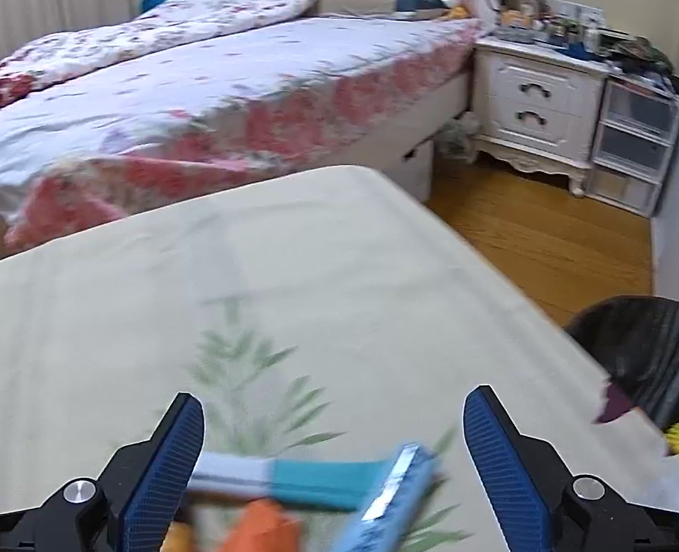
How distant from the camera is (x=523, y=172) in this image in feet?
5.779

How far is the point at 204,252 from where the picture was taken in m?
0.313

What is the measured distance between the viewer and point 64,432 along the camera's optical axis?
0.193 meters

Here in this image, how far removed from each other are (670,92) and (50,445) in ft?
6.396

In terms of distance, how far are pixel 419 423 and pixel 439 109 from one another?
4.801ft

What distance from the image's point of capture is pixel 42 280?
0.962 ft

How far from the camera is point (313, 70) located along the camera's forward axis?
891 millimetres

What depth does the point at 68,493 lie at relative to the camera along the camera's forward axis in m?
0.067

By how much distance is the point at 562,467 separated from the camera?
81mm

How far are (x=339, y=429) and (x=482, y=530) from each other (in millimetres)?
81

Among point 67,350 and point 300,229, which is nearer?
point 67,350

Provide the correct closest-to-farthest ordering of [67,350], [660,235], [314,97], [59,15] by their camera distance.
[67,350], [314,97], [660,235], [59,15]

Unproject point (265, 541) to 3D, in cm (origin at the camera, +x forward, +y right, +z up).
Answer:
(14.4, -2.7, -9.8)

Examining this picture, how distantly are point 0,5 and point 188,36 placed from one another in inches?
67.87

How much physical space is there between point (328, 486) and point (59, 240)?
0.312m

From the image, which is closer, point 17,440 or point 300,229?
point 17,440

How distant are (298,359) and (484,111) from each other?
1742 millimetres

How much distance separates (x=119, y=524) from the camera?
0.065m

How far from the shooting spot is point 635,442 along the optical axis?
6.98 inches

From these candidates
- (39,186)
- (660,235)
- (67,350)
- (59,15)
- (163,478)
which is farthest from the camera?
(59,15)

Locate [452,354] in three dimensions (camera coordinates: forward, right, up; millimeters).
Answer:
(232, 60, -41)

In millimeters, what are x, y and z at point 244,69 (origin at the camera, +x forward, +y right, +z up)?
(886, -203, 446)
